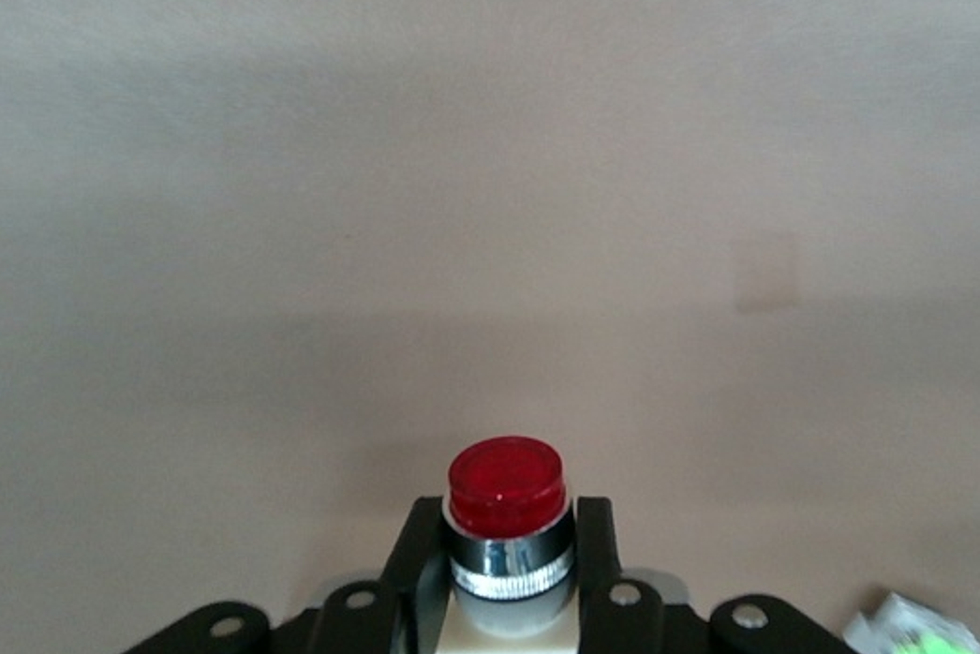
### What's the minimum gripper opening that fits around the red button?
0.022 m

